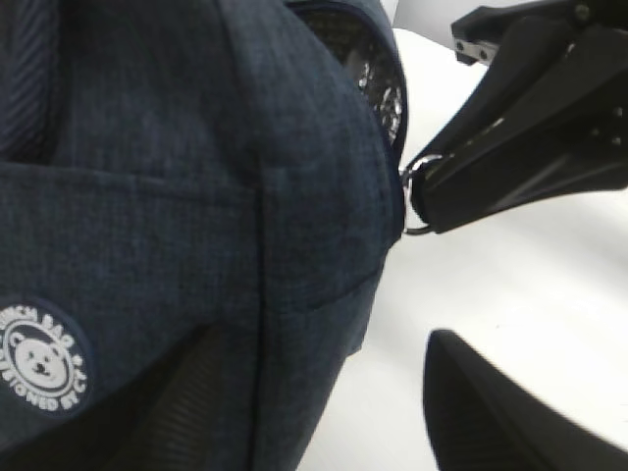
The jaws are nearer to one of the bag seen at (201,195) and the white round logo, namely the bag.
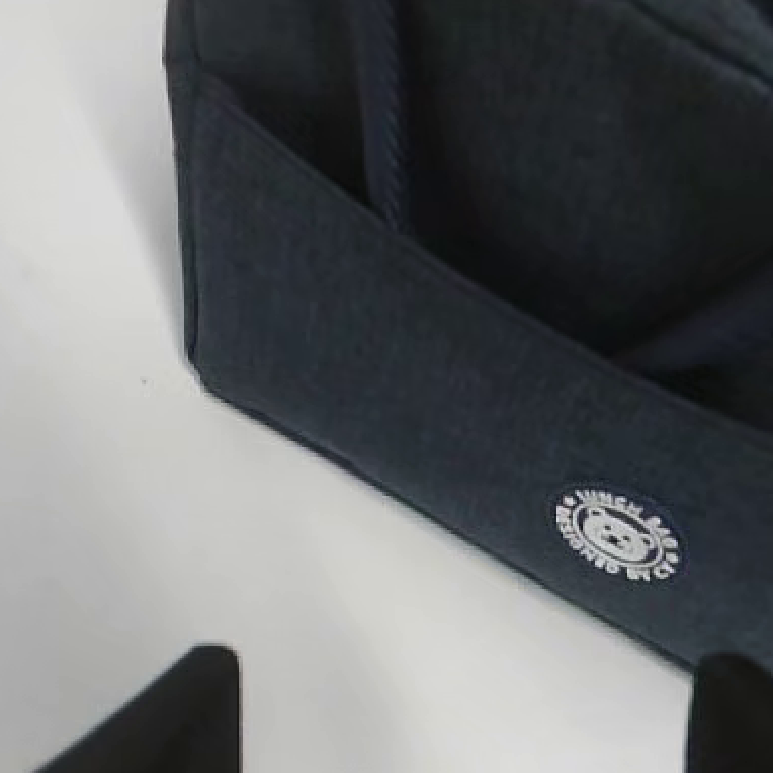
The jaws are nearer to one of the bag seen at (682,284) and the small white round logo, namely the bag.
